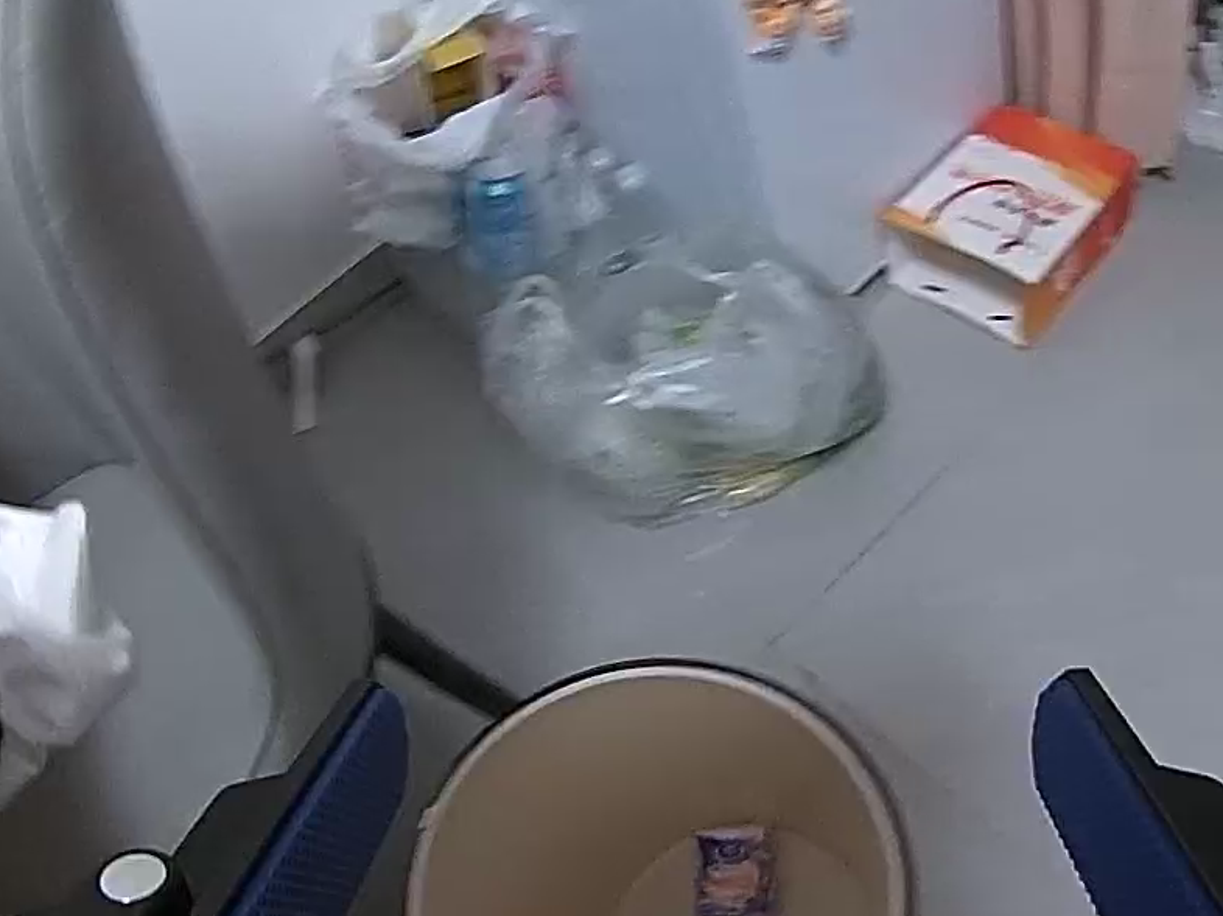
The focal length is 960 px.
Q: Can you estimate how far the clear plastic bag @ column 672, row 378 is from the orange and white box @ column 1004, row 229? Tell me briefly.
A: Straight line: 0.423 meters.
